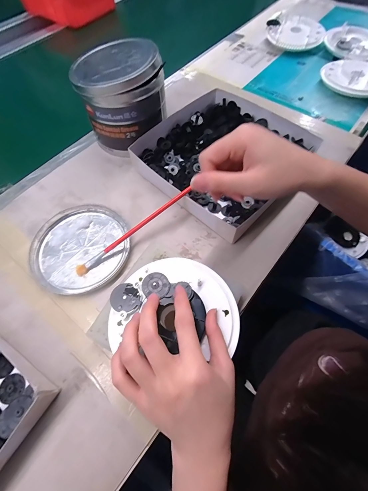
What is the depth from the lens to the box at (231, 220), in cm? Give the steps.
Opposite edges: (266, 108), (181, 206)
Physical span parallel to the image plane ≈ 19.9 cm
Span in the image = √((266 − 181)² + (206 − 108)²) = 130 px
Focal length ≈ 240 px
Distance = focal length × physical span ÷ span in the image = 240 × 19.9 ÷ 130 = 36.7 cm
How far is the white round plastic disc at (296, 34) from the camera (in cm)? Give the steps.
Opposite edges: (266, 23), (324, 36)
Physical span parallel to the image plane ≈ 12.9 cm
Span in the image = √((324 − 266)² + (36 − 23)²) = 59 px
Distance = focal length × physical span ÷ span in the image = 240 × 12.9 ÷ 59 = 52.5 cm
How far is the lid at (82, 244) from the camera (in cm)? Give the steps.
Opposite edges: (29, 250), (130, 249)
Physical span parallel to the image plane ≈ 13.5 cm
Span in the image = √((130 − 29)² + (250 − 249)²) = 101 px
Distance = focal length × physical span ÷ span in the image = 240 × 13.5 ÷ 101 = 32.1 cm
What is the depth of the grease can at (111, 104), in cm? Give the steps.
Opposite edges: (124, 38), (124, 156)
Physical span parallel to the image plane ≈ 18.2 cm
Span in the image = 156 − 38 = 118 px
Distance = focal length × physical span ÷ span in the image = 240 × 18.2 ÷ 118 = 37.0 cm
